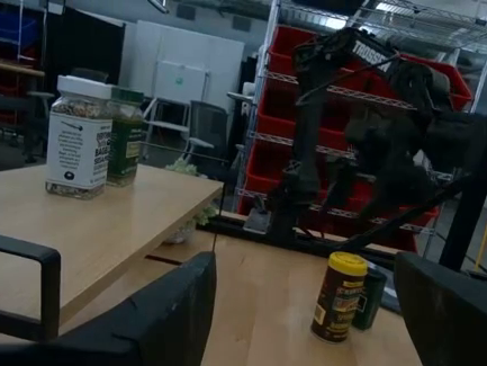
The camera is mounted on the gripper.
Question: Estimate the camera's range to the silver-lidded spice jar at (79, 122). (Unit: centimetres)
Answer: The camera is 31.7 cm from the silver-lidded spice jar at (79, 122).

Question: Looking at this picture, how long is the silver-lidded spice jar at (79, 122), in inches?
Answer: It comes to about 4.2 in.

